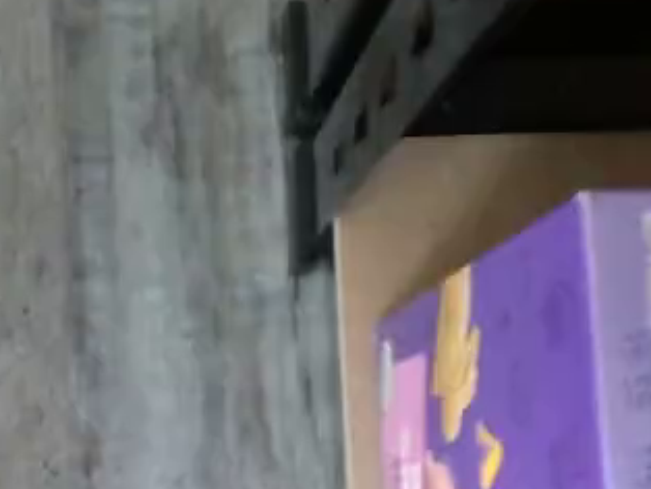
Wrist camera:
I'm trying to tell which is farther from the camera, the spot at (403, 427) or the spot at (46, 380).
The spot at (46, 380)
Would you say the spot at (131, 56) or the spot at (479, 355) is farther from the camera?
The spot at (131, 56)
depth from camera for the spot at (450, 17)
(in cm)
26.2 cm
